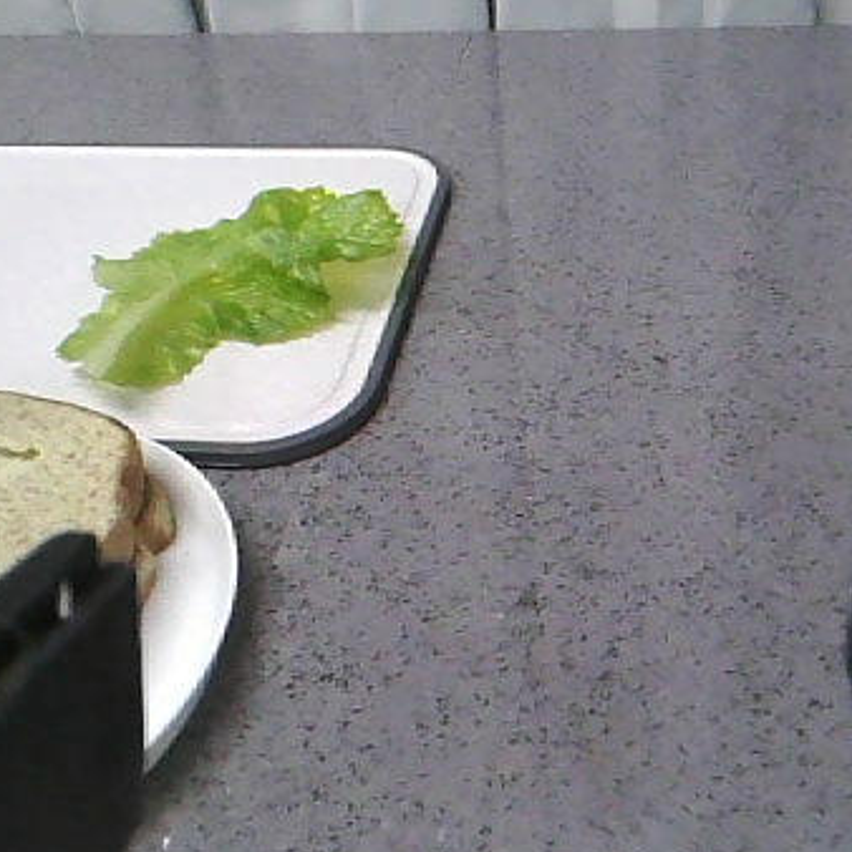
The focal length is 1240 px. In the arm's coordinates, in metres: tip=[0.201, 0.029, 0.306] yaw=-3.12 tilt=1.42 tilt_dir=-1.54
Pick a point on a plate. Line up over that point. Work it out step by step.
Plate: pixel (190, 578)
Spot straight below the gripper: below the picture
Error right in the picture ≈ -0.103 m
Error up in the picture ≈ 0.194 m
Picture right, in the arm's axes = (cos(yaw), sin(yaw)) = (cos(-3.12), sin(-3.12)) = (-1.000, -0.022)
Picture up, in the arm's axes = (-sin(yaw), cos(yaw)) = (0.022, -1.000)
Move = error right * picture right + error up * picture up = -0.103 * (-1.000, -0.022) + 0.194 * (0.022, -1.000) = (0.107, -0.192) m
New position = tip + move = (0.201, 0.029) + (0.107, -0.192) = (0.308, -0.163) m
Distance to move = sqrt(0.107^2 + (-0.192)^2) = 0.220 m
Lined up to begin with (within 0.02 m)? 0.220 >= 0.02, so no
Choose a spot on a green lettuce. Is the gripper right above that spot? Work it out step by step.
Green lettuce: pixel (233, 283)
Spot straight below the gripper: below the picture
Error right in the picture ≈ -0.115 m
Error up in the picture ≈ 0.357 m
Picture right, in the arm's axes = (cos(yaw), sin(yaw)) = (cos(-3.12), sin(-3.12)) = (-1.000, -0.022)
Picture up, in the arm's axes = (-sin(yaw), cos(yaw)) = (0.022, -1.000)
Move = error right * picture right + error up * picture up = -0.115 * (-1.000, -0.022) + 0.357 * (0.022, -1.000) = (0.123, -0.354) m
New position = tip + move = (0.201, 0.029) + (0.123, -0.354) = (0.324, -0.325) m
Distance to move = sqrt(0.123^2 + (-0.354)^2) = 0.375 m
Lined up (within 0.02 m)? 0.375 >= 0.02, so no
